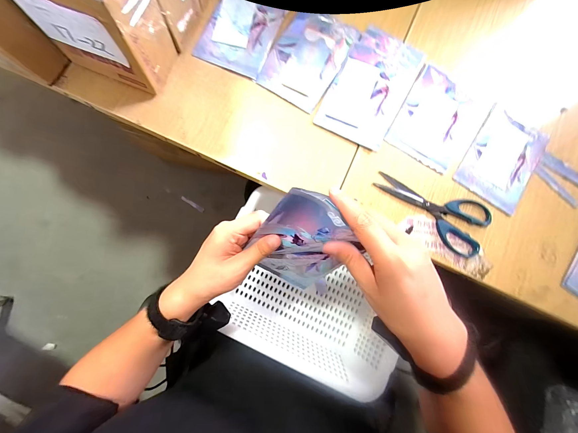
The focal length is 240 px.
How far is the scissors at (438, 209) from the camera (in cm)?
40.9
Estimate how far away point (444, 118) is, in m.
0.431
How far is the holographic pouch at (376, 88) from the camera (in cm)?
42.8
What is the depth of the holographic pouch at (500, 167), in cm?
42.8
